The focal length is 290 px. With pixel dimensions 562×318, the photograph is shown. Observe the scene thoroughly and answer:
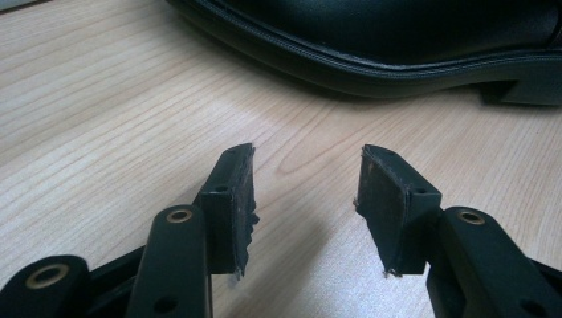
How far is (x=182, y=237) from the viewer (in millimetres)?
64

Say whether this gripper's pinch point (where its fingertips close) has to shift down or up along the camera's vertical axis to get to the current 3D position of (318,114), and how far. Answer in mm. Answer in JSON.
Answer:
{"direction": "up", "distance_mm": 27}

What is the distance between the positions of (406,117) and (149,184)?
0.15 m

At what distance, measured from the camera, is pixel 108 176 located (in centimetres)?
12.2

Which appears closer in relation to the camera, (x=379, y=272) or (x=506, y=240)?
(x=506, y=240)

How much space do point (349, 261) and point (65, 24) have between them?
19.3 centimetres

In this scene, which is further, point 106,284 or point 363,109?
point 363,109

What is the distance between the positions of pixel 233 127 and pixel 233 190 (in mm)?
79

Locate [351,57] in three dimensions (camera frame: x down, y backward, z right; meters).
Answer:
(-0.053, -0.148, 0.036)

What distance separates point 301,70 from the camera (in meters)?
0.15

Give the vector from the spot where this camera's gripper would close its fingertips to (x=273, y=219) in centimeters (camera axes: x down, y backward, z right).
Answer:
(2.5, -1.8, -1.3)

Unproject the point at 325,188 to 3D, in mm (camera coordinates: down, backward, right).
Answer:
(15, -142, 22)

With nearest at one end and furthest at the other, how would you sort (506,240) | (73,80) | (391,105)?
(506,240) < (73,80) < (391,105)

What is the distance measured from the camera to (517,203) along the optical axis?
0.16 metres

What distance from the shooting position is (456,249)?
62 mm

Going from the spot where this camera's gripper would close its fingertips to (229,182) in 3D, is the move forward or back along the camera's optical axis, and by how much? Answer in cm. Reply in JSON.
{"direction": "back", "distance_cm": 3.3}

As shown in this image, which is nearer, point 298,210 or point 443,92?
point 298,210

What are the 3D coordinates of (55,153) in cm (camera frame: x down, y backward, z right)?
(-0.3, -12.1, -9.6)

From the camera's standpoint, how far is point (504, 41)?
0.490ft

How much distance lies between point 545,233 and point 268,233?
0.15 meters

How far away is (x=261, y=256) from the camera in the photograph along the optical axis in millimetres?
121

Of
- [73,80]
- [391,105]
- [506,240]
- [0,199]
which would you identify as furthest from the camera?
[391,105]

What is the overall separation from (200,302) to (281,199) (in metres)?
0.09

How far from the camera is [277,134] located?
0.15m

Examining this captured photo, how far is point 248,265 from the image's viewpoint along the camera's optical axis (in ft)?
0.39

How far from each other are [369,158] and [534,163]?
0.15m

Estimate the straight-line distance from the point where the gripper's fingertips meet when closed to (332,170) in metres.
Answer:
0.04
